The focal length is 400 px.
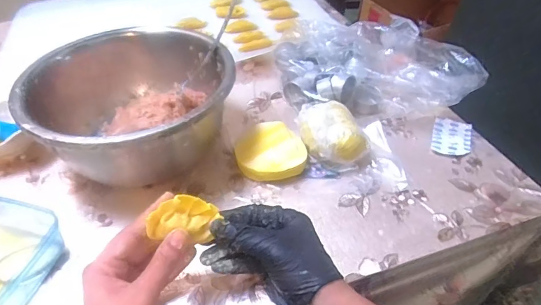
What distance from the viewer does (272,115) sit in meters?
0.594

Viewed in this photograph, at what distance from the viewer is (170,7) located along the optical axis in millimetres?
920

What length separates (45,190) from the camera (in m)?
0.493

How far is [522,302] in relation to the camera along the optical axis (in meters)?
0.560

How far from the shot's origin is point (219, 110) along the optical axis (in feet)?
1.617

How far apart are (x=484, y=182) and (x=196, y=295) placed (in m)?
0.361

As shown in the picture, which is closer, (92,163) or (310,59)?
(92,163)

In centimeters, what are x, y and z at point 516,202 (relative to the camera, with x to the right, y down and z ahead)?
(28.5, 5.8, 46.2)

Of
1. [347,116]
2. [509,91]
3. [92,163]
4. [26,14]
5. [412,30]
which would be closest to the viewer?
[92,163]

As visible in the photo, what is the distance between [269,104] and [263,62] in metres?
0.125

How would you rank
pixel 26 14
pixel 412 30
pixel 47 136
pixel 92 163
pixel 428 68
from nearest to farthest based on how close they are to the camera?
1. pixel 47 136
2. pixel 92 163
3. pixel 428 68
4. pixel 412 30
5. pixel 26 14

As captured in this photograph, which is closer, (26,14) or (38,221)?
(38,221)

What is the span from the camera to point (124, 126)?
51.2 cm

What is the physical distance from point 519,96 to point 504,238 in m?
1.405

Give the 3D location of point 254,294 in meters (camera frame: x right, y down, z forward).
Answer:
(-0.015, 0.138, 0.387)

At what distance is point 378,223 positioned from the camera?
0.445 metres

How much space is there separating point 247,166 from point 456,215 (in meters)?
0.246

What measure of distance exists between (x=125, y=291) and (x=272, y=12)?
0.666m

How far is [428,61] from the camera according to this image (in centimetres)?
57.9

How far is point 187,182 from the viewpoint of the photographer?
1.637 feet

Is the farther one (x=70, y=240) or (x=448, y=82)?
(x=448, y=82)

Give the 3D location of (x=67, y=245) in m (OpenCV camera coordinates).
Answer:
(-0.219, 0.100, 0.430)

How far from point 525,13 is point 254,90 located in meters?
1.119
